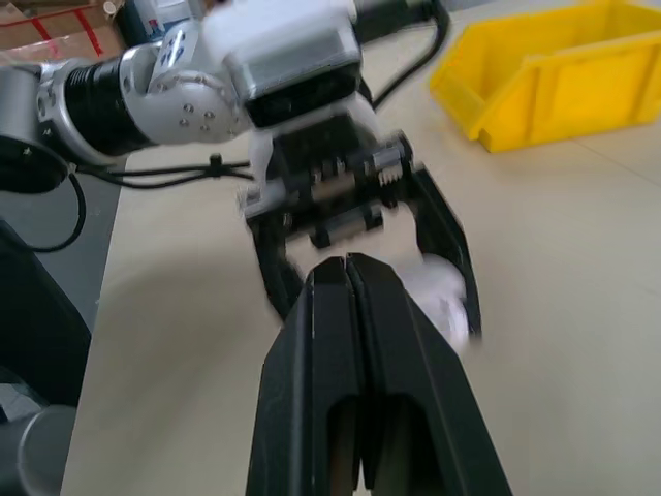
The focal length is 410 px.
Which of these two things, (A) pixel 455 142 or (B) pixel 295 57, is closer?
(B) pixel 295 57

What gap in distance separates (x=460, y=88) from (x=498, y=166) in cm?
8.6

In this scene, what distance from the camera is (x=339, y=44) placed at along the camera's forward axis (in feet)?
0.47

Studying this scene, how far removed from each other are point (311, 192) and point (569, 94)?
10.37 inches

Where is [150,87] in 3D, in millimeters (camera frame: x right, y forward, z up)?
(-98, 228, 90)

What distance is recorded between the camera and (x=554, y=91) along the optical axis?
315 mm

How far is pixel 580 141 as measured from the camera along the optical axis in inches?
13.53

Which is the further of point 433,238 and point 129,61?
point 129,61

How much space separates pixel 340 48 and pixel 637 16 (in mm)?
369

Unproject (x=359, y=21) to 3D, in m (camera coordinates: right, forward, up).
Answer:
(0.014, 0.160, 0.089)

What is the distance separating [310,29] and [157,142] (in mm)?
152

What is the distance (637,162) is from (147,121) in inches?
13.90

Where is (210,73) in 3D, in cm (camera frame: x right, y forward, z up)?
(-5.8, 20.6, 8.8)

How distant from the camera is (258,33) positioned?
0.14 metres

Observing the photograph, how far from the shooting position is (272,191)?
17.6cm

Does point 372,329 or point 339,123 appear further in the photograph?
point 339,123

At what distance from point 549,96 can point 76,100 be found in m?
0.34

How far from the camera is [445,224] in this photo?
17.3 cm

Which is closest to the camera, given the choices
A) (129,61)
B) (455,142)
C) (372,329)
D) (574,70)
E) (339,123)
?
(372,329)

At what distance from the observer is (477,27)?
0.38m

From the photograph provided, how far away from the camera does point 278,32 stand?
14.3cm

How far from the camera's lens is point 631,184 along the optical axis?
292mm

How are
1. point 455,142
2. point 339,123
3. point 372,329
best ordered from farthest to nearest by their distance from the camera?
point 455,142 → point 339,123 → point 372,329
